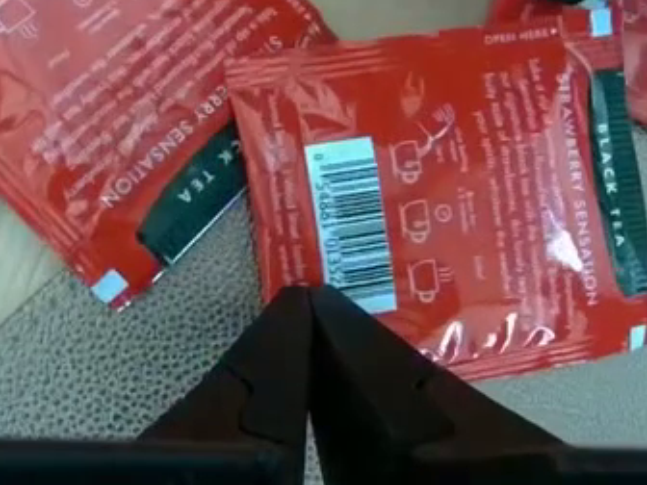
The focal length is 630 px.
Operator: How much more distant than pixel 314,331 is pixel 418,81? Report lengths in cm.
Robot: ~2.2 cm
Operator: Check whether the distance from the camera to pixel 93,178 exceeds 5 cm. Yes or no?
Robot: Yes
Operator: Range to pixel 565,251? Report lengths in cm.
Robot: ~12.0 cm
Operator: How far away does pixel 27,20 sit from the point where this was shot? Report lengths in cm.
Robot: ~9.5 cm
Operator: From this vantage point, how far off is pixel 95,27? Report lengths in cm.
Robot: ~9.9 cm
